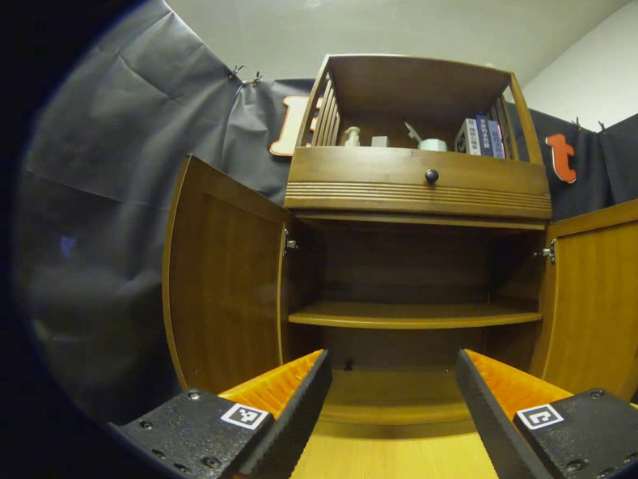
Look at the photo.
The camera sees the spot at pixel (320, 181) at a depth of 46.5 cm.
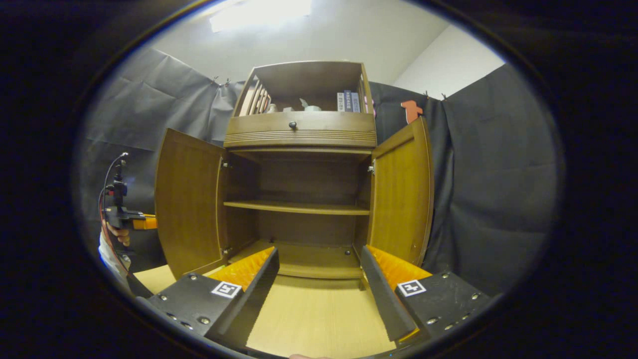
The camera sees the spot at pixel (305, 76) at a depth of 74.6 cm.
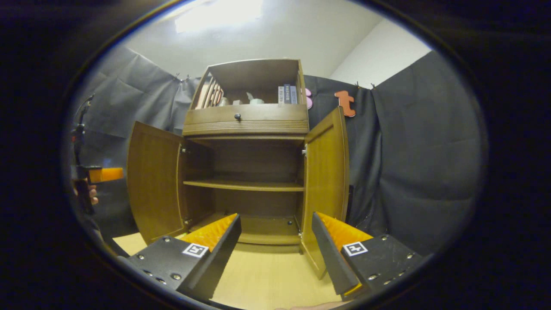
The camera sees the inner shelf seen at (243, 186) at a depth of 54.2 cm.
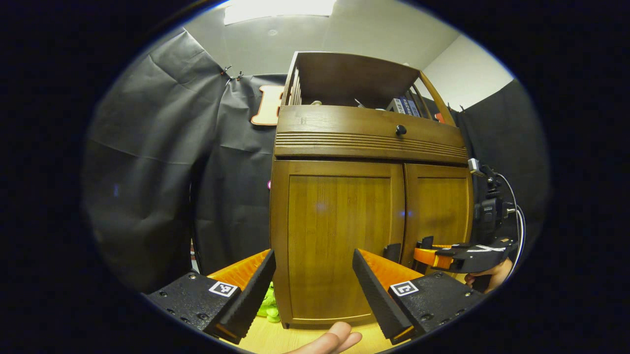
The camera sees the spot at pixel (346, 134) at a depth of 30.5 cm.
